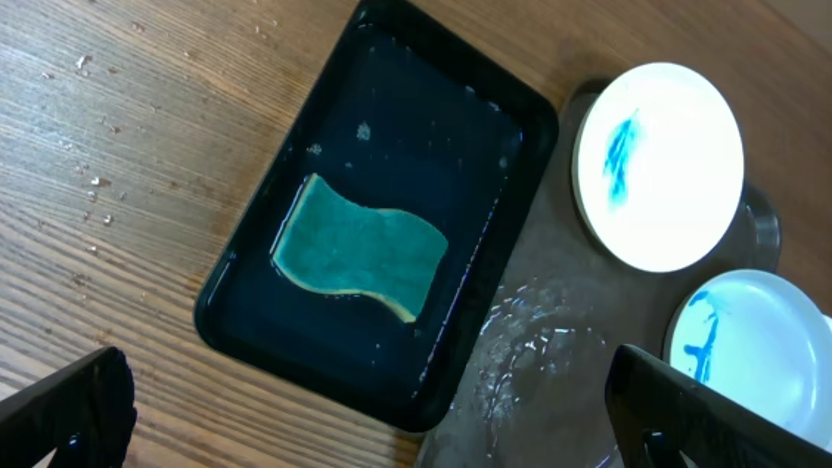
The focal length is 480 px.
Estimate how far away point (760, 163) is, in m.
0.505
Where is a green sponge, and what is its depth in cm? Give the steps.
Position in the image: (362, 245)
Edge pixels: (286, 222), (431, 281)
Apparent span = √((431 − 286)² + (281 − 222)²) = 157 px
Physical span ≈ 11.1 cm
Depth = focal length × physical span / apparent span = 480 × 11.1 / 157 = 33.9 cm
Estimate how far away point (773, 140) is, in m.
0.515
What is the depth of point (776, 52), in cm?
52.8
